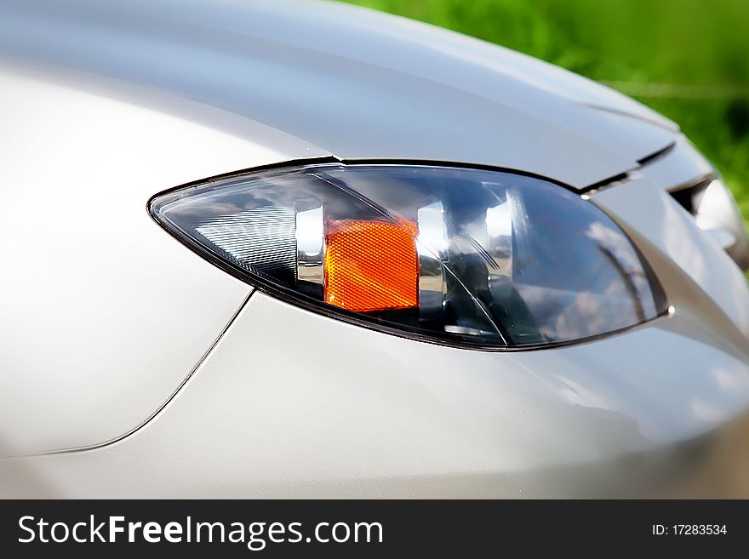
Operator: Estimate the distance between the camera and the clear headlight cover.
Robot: about 4.2 ft
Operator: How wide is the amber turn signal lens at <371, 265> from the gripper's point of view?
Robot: about 0.3 ft
